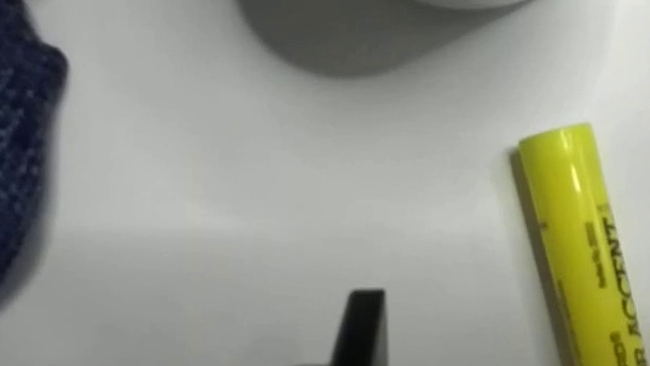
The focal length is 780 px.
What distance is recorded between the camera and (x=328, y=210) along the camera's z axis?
19.9 cm

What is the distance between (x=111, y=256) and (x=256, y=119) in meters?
0.049

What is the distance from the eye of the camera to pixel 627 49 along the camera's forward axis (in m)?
0.194

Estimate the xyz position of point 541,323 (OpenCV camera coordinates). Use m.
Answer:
(0.054, 0.035, 0.191)

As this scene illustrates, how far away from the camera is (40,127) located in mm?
194

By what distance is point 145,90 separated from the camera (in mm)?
207

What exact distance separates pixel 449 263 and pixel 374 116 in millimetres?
42

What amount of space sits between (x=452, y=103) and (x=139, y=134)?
79 millimetres

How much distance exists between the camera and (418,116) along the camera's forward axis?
19.8 cm

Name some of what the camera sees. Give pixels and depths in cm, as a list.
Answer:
- yellow marker (597,272): 17.5 cm

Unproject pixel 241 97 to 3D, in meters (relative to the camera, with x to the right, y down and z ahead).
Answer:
(-0.020, -0.021, 0.204)

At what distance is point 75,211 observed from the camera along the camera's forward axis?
207 millimetres

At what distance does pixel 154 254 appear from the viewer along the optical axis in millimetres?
204

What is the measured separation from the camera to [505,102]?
0.643 feet

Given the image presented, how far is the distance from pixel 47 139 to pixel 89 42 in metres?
0.026
